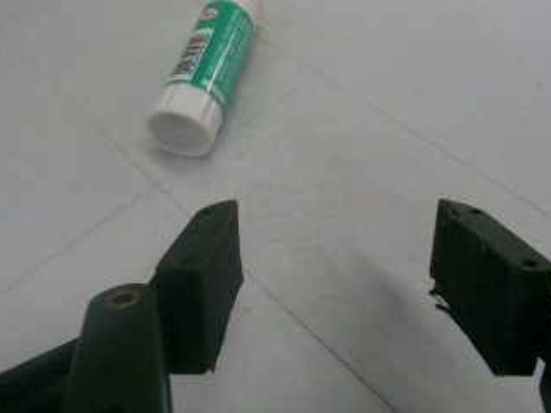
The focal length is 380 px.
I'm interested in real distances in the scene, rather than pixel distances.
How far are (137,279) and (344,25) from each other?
16.6cm

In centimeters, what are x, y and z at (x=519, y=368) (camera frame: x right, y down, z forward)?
(4.7, 3.2, 6.9)

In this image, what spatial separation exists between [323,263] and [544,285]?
0.07 metres

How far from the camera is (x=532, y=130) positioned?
6.25 inches

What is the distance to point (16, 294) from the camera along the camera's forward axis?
12.6 centimetres

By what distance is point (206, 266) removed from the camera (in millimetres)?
72

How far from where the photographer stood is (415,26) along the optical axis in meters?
0.20

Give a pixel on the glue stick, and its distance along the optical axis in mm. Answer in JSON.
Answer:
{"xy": [208, 78], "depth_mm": 143}

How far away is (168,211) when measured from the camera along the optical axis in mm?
141

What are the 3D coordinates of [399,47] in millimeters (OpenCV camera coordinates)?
(65, -83, 191)

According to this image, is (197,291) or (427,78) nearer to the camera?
(197,291)

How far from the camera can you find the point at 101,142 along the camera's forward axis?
0.16m

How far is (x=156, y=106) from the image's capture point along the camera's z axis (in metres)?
0.14

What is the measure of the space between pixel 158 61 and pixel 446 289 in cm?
16.7

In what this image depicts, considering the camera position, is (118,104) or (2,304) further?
(118,104)

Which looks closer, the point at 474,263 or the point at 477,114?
the point at 474,263

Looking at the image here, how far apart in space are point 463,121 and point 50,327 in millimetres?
176

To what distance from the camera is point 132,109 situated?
17.0 centimetres
